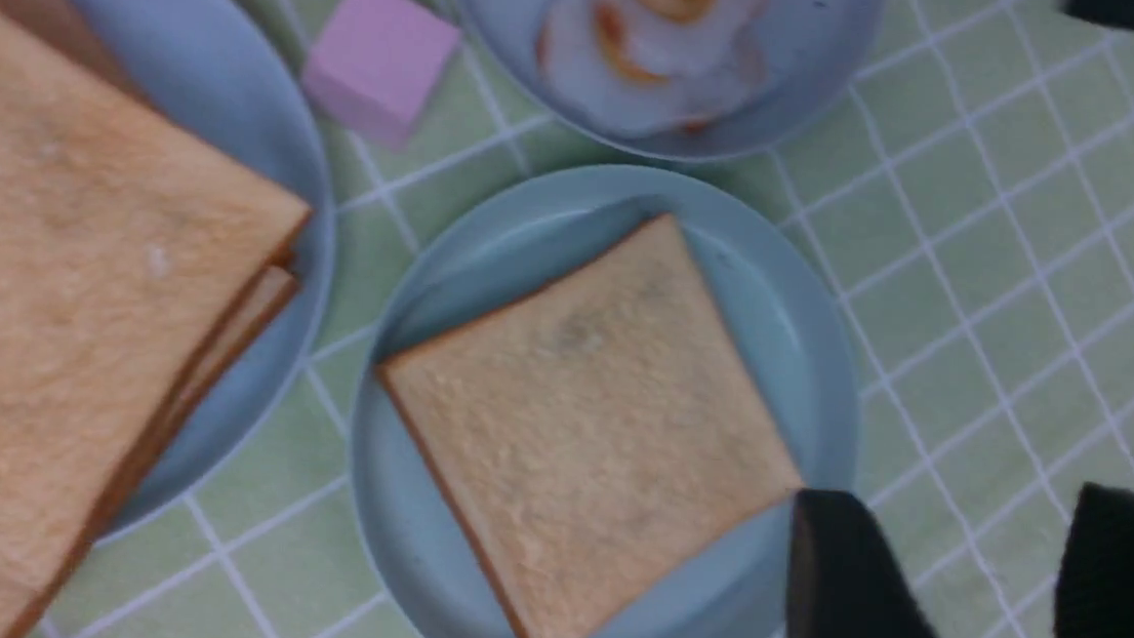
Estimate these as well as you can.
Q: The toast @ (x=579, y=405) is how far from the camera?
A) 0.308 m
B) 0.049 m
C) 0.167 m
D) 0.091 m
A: A
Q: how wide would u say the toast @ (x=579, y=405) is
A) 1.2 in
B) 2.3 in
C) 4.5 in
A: C
